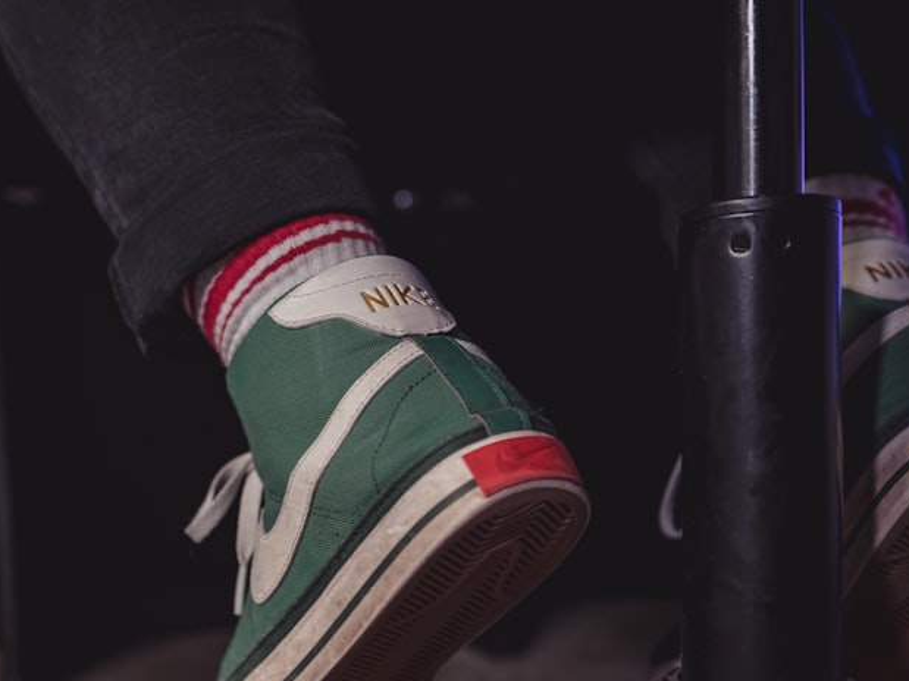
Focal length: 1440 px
need distance the white leather trim on shoe near 312,471 to pixel 787,653 217 millimeters.
How far away does the red and white striped sock near 272,273 sit from the point where this was shot? 662 millimeters.
What's the distance to the green nike sneaker near 372,511 from the camera position? 608 millimeters.
Depth comparison between pixel 657,122 and pixel 743,225: which is farther? Pixel 657,122.
How far away from the viewer does the white leather trim on shoe near 312,471 sit? 641 millimeters.
Guess how far pixel 312,405 is from the lens. 640 millimeters.
Tell me how far into the scene pixel 787,653 sits, measured from the camera. 569 millimeters.
